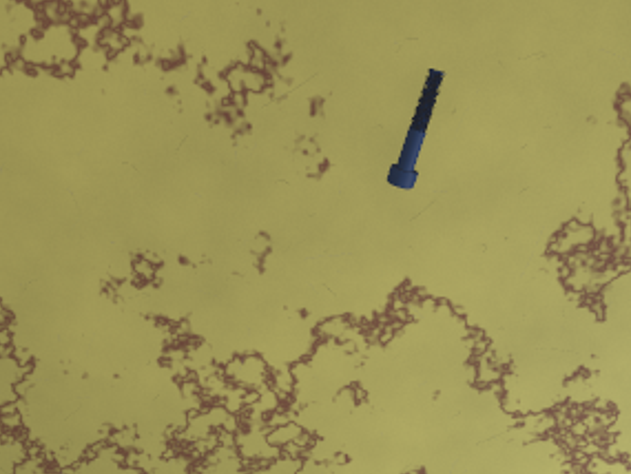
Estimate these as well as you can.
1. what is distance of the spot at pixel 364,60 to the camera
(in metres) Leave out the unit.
0.214
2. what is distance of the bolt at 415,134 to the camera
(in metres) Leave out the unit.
0.214
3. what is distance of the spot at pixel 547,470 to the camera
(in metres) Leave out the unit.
0.266
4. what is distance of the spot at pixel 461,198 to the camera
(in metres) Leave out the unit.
0.229
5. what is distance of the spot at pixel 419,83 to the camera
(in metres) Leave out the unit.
0.217
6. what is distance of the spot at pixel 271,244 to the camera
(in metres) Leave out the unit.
0.233
